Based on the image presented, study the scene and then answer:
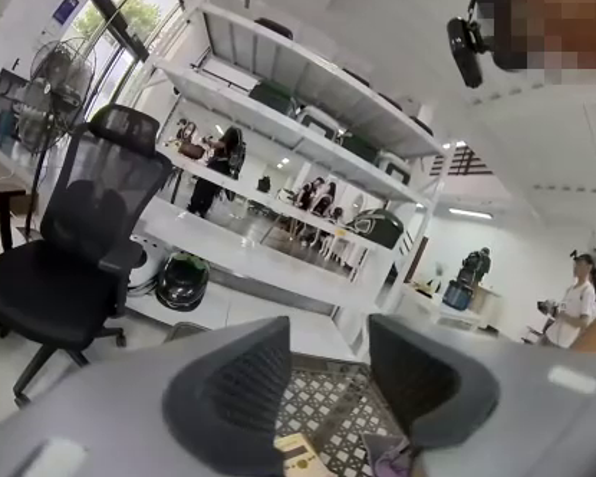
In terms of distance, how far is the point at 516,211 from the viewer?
10.063 ft

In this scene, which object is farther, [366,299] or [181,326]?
[366,299]

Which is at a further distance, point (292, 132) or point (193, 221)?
point (193, 221)

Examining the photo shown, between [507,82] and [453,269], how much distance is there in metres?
4.265

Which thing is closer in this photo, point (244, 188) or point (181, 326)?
point (181, 326)

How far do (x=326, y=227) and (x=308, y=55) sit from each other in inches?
38.92

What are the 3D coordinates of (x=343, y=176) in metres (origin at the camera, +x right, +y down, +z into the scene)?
(0.388, -0.534, 1.758)

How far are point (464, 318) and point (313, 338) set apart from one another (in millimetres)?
1314

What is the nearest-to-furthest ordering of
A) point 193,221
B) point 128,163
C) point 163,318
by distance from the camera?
point 128,163
point 163,318
point 193,221

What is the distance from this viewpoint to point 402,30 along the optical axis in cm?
128.2

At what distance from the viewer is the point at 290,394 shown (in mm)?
473

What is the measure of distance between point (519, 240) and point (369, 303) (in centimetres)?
425.3

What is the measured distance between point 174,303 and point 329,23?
2.535 metres

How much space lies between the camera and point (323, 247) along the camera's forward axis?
479.4 cm

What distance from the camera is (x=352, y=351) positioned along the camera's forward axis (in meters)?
1.739

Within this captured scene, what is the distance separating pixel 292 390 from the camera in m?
0.487

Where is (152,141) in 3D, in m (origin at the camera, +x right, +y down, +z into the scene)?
(-0.651, -0.405, 0.816)

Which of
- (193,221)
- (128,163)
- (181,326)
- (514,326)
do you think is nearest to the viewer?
(181,326)

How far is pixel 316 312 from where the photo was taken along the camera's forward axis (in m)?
2.027

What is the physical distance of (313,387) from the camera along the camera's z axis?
52.0cm

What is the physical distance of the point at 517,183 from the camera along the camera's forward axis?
7.333 ft

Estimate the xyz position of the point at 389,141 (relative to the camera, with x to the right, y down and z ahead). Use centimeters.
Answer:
(75.5, -80.3, 157.2)

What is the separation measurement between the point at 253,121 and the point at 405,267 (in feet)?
4.712
